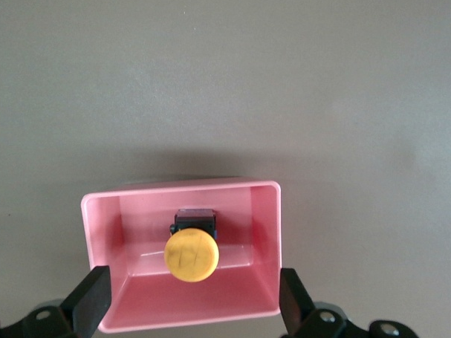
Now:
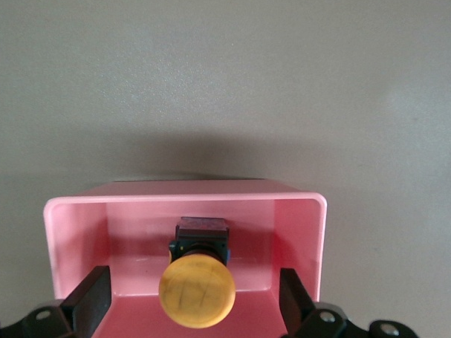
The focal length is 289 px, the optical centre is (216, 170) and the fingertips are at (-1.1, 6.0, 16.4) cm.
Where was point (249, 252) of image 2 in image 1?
[234, 236]
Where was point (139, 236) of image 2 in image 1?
[146, 227]
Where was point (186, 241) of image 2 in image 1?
[183, 224]
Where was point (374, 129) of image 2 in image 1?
[325, 133]
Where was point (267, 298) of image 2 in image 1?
[250, 271]
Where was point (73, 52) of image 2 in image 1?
[90, 88]
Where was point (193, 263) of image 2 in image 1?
[187, 234]
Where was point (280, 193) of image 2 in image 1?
[247, 182]
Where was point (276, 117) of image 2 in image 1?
[248, 128]
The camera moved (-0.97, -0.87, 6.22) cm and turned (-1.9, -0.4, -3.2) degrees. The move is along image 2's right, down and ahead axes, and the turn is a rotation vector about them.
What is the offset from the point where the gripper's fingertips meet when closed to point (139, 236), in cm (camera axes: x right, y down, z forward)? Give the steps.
Same point in image 1: (146, 227)
Lens distortion: small
Corrected for the turn = (146, 227) rotated by (1.9, 0.4, 3.2) degrees = (146, 213)
Disparity in y = 213 - 236 = -23 px
Pixels from centre = 213 - 170 = 43 px
Depth = (focal length * move down - pixels from centre * move ahead) / disparity = (289 * (-0.87) - 43 * 6.22) / (-23) = (-251.43 - 267.46) / (-23) = -518.89 / (-23) = 22.6 cm
Right of the camera = (x - centre x) * depth / focal length = (139 - 216) * 22.6 / 289 = -6.0 cm
Down from the camera = (y - centre y) * depth / focal length = (236 - 170) * 22.6 / 289 = 5.2 cm
From the fingertips = (right, down, depth) - fingertips = (-6.0, 5.2, 22.6) - (-1.1, 6.0, 16.4) = (-4.9, -0.8, 6.2) cm
If I closed now, would that point be between the fingertips? no
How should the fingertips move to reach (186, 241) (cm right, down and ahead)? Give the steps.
Same point in image 1: (183, 224)
Lens distortion: small
Corrected for the turn = (183, 224) rotated by (1.9, 0.4, 3.2) degrees = (183, 212)
Disparity in y = 212 - 241 = -29 px
Pixels from centre = 212 - 170 = 42 px
Depth = (focal length * move down - pixels from centre * move ahead) / disparity = (289 * (-0.87) - 42 * 6.22) / (-29) = (-251.43 - 261.24) / (-29) = -512.67 / (-29) = 17.7 cm
Right of the camera = (x - centre x) * depth / focal length = (186 - 216) * 17.7 / 289 = -1.8 cm
Down from the camera = (y - centre y) * depth / focal length = (241 - 170) * 17.7 / 289 = 4.3 cm
From the fingertips = (right, down, depth) - fingertips = (-1.8, 4.3, 17.7) - (-1.1, 6.0, 16.4) = (-0.7, -1.7, 1.3) cm
If I closed now, would that point be between the fingertips? no
